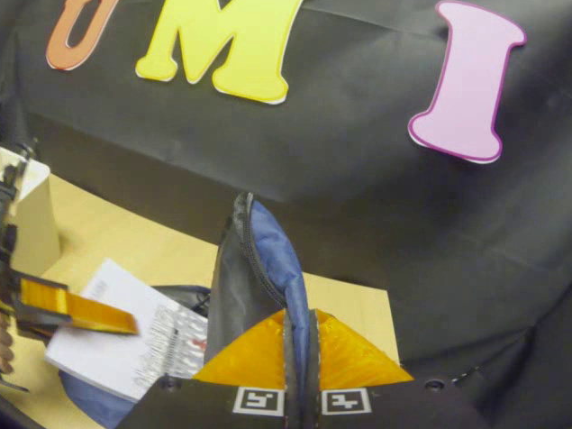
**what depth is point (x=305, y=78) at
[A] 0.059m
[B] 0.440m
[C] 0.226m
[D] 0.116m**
[B] 0.440m

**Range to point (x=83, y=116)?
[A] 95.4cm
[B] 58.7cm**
[B] 58.7cm

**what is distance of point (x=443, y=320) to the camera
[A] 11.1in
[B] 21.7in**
[B] 21.7in

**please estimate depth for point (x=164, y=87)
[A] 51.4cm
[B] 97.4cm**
[A] 51.4cm

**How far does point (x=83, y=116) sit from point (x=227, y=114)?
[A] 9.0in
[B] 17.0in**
[B] 17.0in

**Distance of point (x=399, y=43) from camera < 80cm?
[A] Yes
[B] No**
[A] Yes

